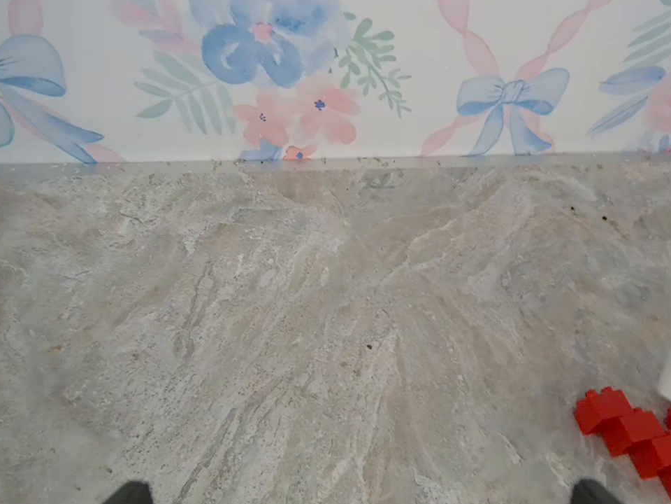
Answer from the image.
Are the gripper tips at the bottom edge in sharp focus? No, they're blurry.
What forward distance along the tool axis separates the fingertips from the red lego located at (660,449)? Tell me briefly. 186 mm along the approach axis.
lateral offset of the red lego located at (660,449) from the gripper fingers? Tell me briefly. 227 mm right or so.
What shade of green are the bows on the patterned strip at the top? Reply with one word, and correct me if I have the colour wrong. Blue
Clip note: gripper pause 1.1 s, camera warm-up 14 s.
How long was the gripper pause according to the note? 1.1 s
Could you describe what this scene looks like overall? A grey-beige, stone-patterned surface fills most of the view, with a few small dark specks on it. Behind it is a white backdrop decorated with pastel flowers, leaves and bows. Some red toy-brick-like pieces sit at the lower right, next to a partly visible white object.
